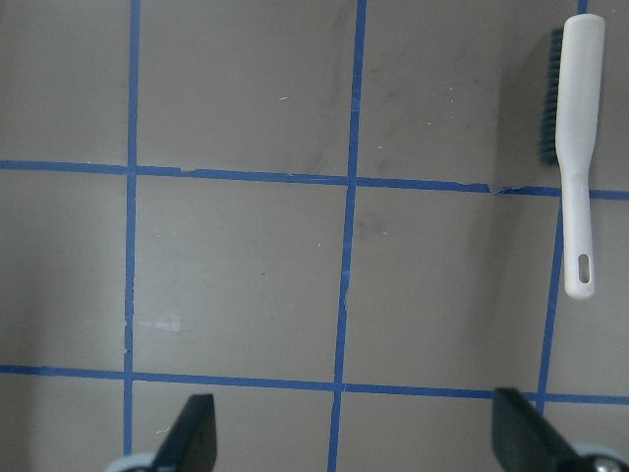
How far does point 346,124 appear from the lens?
0.50 meters

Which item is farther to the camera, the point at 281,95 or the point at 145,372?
the point at 145,372

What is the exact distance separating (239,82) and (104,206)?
20.4cm

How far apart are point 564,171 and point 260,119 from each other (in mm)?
318

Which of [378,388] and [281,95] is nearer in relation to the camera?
[281,95]

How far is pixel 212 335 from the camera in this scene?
0.53 metres

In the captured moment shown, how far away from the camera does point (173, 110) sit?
0.50m

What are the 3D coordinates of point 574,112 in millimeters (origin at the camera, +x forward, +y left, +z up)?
(444, -252, 122)

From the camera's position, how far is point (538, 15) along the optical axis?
485mm

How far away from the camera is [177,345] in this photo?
52.9 centimetres

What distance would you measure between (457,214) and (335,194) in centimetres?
13.8

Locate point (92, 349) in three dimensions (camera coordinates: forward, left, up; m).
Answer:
(0.530, 0.259, -0.130)

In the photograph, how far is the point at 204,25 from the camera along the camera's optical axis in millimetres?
487

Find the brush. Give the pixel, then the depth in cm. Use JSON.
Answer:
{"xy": [575, 147], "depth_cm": 44.8}

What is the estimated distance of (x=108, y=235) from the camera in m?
0.52

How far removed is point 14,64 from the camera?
1.619 ft

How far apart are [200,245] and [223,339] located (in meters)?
0.11

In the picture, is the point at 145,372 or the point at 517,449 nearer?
the point at 517,449
